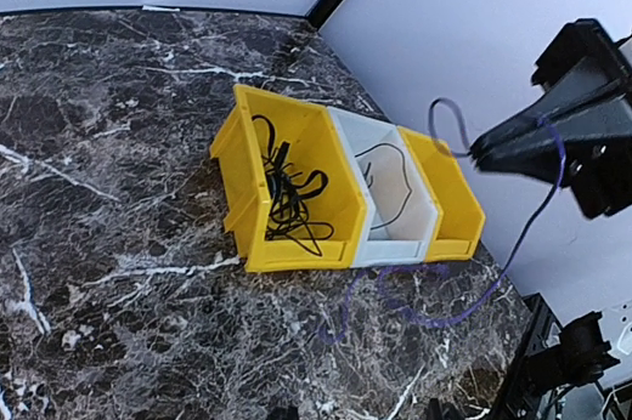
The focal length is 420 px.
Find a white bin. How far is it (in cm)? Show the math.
Position in the image: (401, 222)
Edges: (377, 120), (401, 264)
Size in pixels = √((401 - 377)² + (264 - 120)²) = 146 px
Real size ≈ 18.5 cm
Distance = focal length · real size / size in pixels = 420 · 18.5 / 146 = 53.2 cm
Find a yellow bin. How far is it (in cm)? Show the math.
Position in the image: (304, 125)
Edges: (225, 189), (347, 165)
Size in pixels = √((347 - 225)² + (189 - 165)²) = 124 px
Real size ≈ 12.8 cm
Distance = focal length · real size / size in pixels = 420 · 12.8 / 124 = 43.4 cm
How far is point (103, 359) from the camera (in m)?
0.25
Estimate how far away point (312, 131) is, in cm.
46.4
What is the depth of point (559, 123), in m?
0.17
